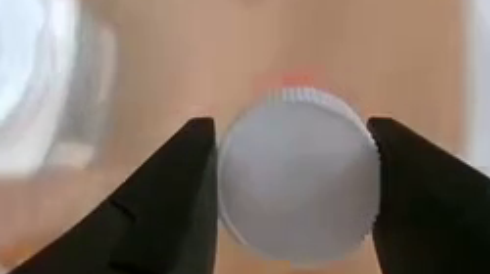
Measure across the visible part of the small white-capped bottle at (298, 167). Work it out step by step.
Physical size ≈ 2.7 cm
Opposite edges: (298, 87), (298, 265)
Size in the image = 265 - 87 = 178 px
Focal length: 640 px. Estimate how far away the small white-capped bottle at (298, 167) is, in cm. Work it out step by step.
Distance from the camera = focal length × physical size / size in the image = 640 × 2.7 / 178 = 9.7 cm
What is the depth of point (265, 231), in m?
0.098
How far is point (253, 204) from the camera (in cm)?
9.7
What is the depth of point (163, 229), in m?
0.068
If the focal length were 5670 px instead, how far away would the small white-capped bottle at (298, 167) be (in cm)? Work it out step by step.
Distance from the camera = focal length × physical size / size in the image = 5670 × 2.7 / 178 = 86.0 cm
